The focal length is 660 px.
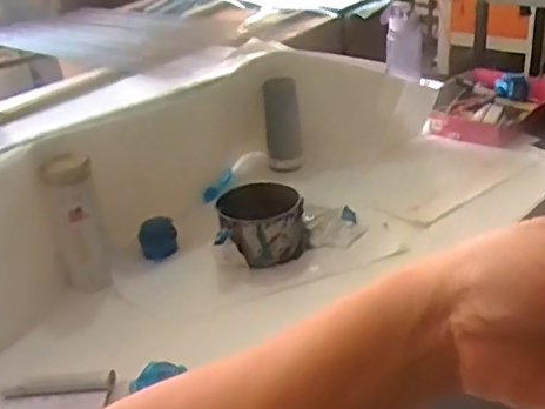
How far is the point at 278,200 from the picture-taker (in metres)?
1.055

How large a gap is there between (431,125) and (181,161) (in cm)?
55.3

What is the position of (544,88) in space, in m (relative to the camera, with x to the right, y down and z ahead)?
(0.620, -0.264, 1.477)

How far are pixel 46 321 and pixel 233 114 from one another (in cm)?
51.0

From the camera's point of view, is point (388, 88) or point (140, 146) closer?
point (140, 146)

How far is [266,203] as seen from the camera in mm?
1066

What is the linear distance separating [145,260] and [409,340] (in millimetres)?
952

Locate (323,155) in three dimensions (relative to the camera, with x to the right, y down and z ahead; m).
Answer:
(0.110, -0.105, 1.413)

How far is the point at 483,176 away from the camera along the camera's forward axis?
1245 mm

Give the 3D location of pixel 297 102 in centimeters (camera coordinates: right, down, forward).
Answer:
(5.2, -21.0, 135.7)

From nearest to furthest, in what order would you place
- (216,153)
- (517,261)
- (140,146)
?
(517,261), (140,146), (216,153)

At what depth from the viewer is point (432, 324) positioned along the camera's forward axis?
258 mm

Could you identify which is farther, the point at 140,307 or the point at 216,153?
the point at 216,153

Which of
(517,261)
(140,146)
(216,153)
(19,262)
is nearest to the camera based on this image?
(517,261)

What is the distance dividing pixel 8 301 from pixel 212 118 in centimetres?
47.4

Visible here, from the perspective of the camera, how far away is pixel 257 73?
127.9 cm

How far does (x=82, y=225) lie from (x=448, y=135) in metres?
0.774

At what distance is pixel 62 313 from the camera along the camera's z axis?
1050mm

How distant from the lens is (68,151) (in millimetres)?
1023

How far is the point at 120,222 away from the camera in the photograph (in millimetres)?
1123

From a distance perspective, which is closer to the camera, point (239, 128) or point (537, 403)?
point (537, 403)

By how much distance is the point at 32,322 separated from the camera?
1.033 m

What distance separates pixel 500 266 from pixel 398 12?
1293 millimetres
